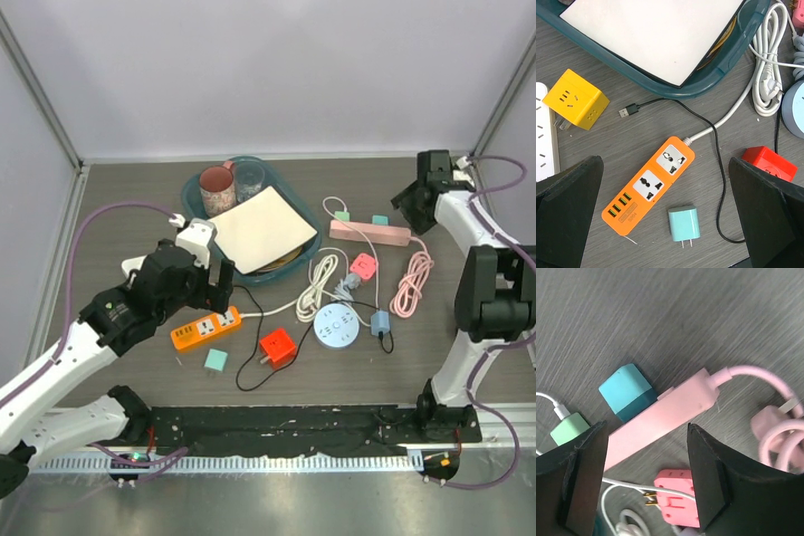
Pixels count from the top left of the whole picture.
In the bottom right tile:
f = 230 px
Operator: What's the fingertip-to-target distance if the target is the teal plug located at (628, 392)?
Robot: 7.5 cm
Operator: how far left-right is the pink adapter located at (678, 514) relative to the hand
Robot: right by 3.4 cm
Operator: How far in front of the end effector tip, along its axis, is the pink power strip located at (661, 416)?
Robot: 3.1 cm
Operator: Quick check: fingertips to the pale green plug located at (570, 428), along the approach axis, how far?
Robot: 6.2 cm
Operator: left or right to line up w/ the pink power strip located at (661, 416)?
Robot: right
